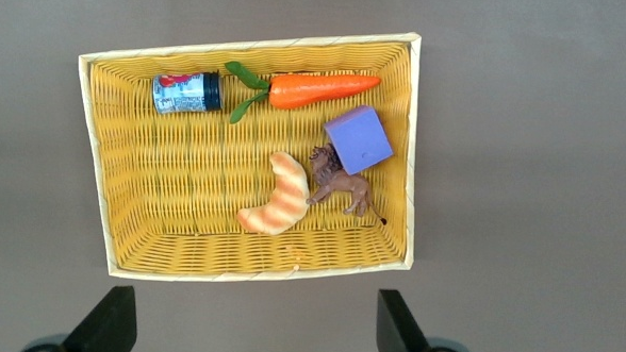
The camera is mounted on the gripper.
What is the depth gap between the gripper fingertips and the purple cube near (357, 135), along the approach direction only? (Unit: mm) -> Around 328 mm forward.
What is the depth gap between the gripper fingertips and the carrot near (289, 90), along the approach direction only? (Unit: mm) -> Around 349 mm forward.
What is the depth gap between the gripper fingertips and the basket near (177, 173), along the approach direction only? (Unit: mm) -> Around 392 mm forward.
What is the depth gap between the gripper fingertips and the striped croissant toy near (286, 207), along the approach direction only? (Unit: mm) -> Around 360 mm forward.
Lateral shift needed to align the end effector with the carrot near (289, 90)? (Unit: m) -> Close to 0.015 m to the right.
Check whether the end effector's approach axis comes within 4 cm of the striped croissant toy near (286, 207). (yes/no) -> No.
